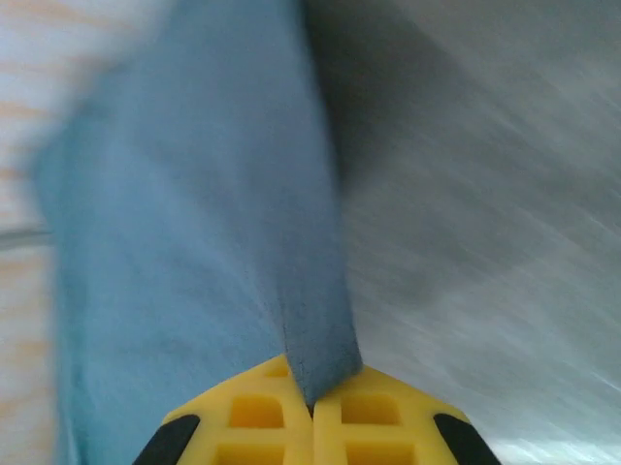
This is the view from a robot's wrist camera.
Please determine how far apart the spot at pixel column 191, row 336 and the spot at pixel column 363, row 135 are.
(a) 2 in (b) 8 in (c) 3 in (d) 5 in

b

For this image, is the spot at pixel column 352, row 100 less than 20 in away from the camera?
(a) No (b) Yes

b

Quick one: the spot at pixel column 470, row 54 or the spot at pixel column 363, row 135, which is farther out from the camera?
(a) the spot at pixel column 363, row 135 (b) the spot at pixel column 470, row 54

a

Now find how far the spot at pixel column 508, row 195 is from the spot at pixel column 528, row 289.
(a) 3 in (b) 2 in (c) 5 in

b

